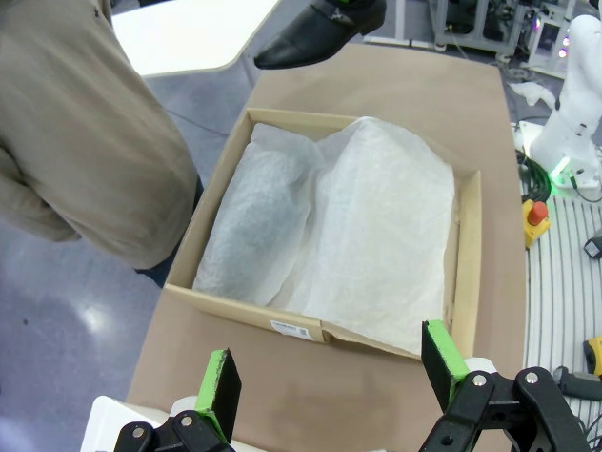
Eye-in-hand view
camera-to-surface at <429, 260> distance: 19.1 in
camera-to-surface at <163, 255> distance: 31.5 in
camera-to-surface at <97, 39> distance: 17.3 in
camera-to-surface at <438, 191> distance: 21.0 in
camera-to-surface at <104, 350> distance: 58.4 in
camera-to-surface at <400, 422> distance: 16.5 in
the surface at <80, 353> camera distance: 58.6 in
